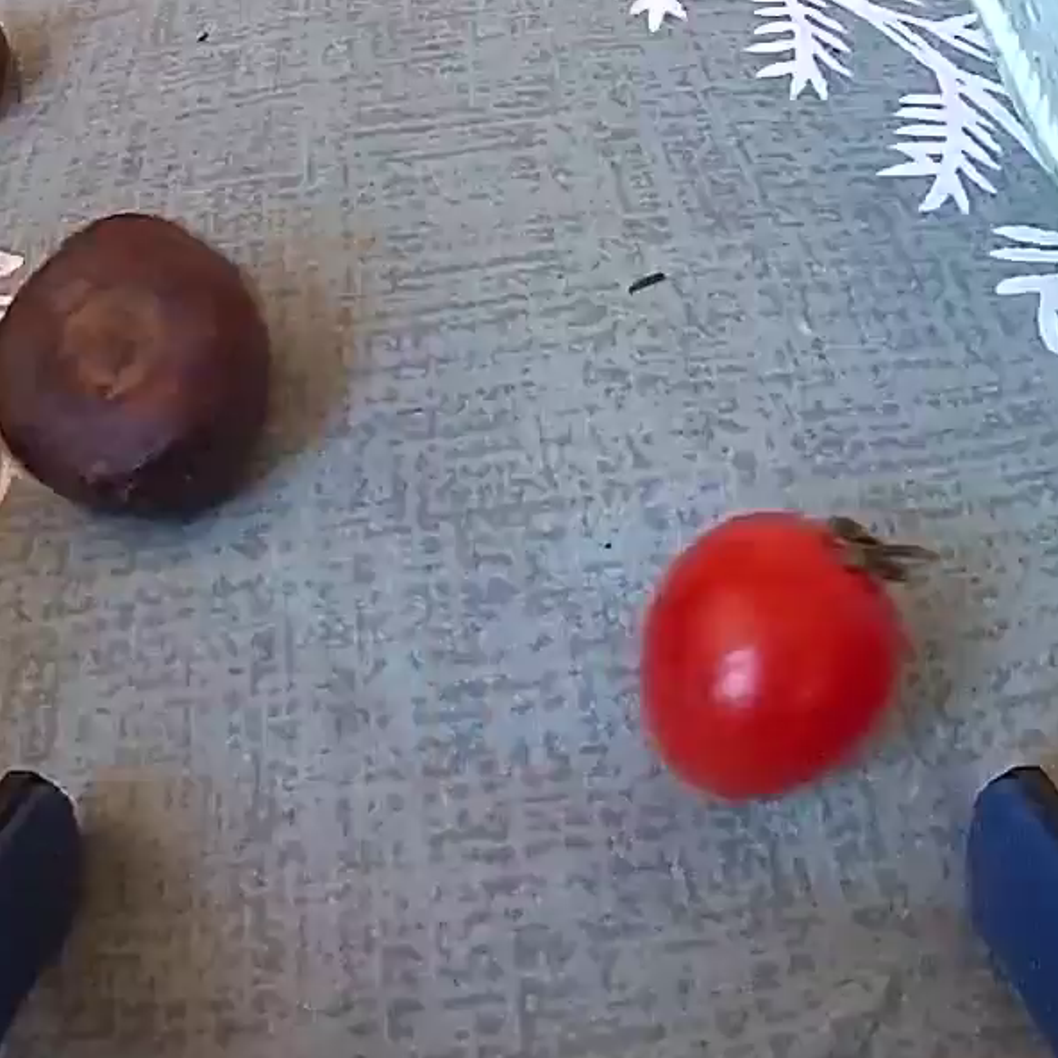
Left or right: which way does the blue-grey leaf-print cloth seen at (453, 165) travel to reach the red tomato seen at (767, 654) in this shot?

right

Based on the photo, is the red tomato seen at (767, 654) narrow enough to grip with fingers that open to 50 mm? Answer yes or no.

yes

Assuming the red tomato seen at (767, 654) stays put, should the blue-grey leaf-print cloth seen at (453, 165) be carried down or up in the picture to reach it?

down

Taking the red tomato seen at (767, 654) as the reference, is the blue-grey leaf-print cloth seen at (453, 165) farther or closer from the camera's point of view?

farther

